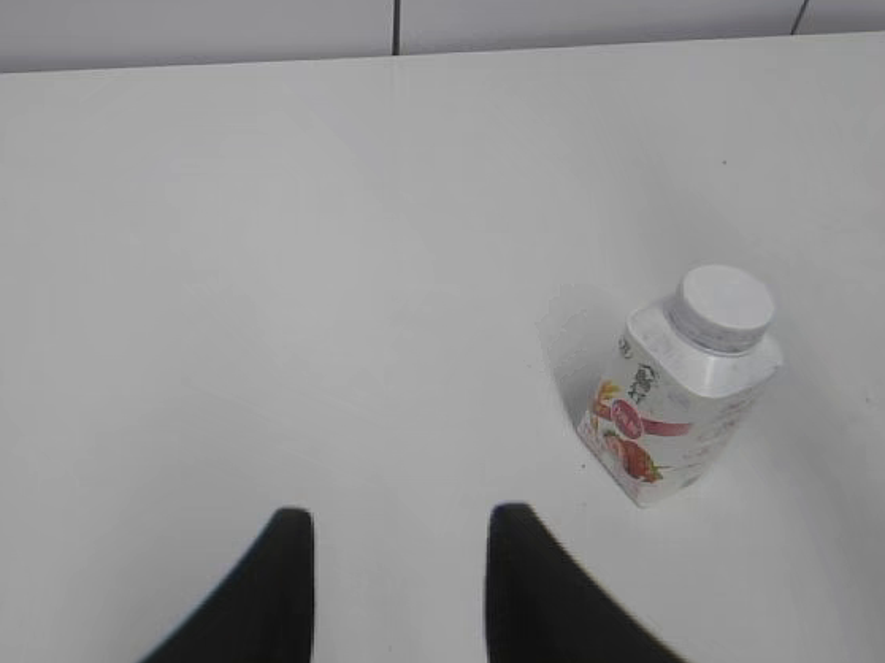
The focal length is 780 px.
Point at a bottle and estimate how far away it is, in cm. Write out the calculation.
Position in the image: (673, 398)
Edge pixels: (619, 335), (739, 422)
Size in the image = sqrt((739 - 619)^2 + (422 - 335)^2) = 148 px
Real size ≈ 6.0 cm
Depth = focal length * real size / size in the image = 780 * 6.0 / 148 = 31.6 cm
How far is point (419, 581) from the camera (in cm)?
35.7
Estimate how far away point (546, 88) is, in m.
0.62
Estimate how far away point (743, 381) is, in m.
0.31
